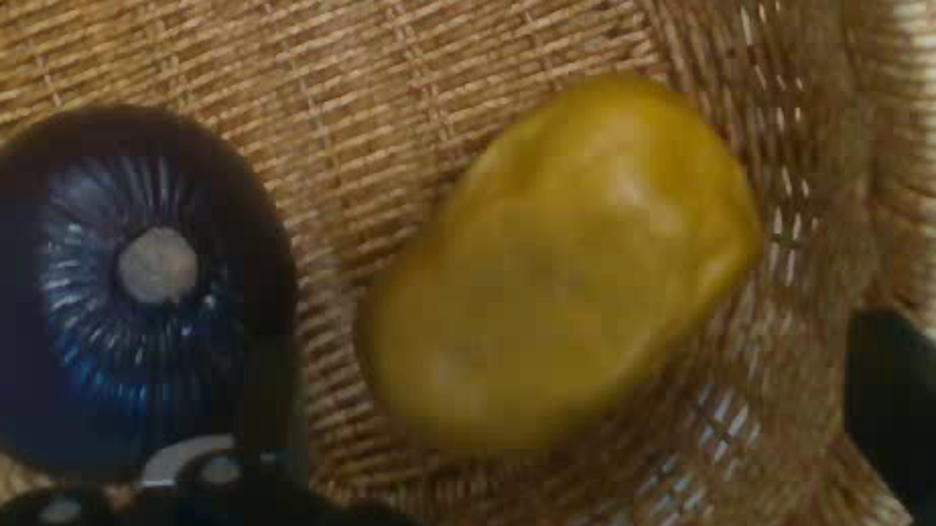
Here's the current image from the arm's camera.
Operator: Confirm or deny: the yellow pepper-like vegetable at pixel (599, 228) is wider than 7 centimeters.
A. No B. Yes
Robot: A
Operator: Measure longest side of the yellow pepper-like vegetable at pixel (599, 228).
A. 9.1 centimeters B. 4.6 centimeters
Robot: A
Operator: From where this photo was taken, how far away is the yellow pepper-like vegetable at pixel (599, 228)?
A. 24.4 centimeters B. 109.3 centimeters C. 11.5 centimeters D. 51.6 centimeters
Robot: A
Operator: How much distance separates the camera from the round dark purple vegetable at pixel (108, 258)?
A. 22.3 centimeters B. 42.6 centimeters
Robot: A
